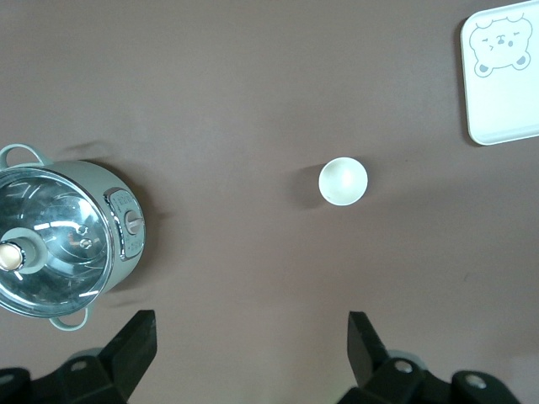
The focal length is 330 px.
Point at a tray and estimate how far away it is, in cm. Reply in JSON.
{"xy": [498, 37], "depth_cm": 54.8}
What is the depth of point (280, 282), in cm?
63.9
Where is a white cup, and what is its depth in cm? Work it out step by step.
Location: (343, 178)
Edge pixels: (318, 181), (367, 181)
Apparent size = 367 - 318 = 49 px
Physical size ≈ 8.1 cm
Distance from the camera = focal length · physical size / apparent size = 330 · 8.1 / 49 = 54.6 cm
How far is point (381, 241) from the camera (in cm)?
61.9
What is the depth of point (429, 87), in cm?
56.9
